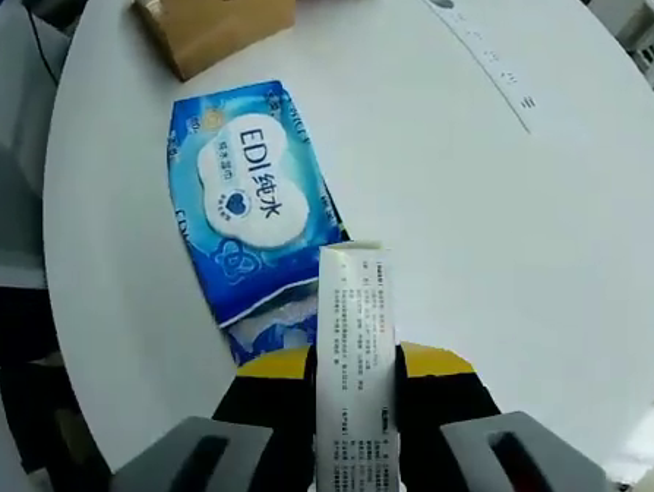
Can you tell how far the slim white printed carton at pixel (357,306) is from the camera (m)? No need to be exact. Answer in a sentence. The estimated depth of the slim white printed carton at pixel (357,306) from the camera is 0.11 m.
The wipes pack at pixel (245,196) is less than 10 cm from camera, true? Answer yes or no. No
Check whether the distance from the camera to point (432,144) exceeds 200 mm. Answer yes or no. Yes
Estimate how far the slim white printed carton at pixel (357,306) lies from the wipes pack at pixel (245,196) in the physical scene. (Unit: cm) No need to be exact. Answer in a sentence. A straight line from the wipes pack at pixel (245,196) to the slim white printed carton at pixel (357,306) would be 14 cm long.
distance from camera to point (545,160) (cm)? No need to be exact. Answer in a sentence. The depth of point (545,160) is 28 cm.
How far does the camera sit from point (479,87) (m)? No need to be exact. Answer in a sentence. Point (479,87) sits 0.30 m from the camera.
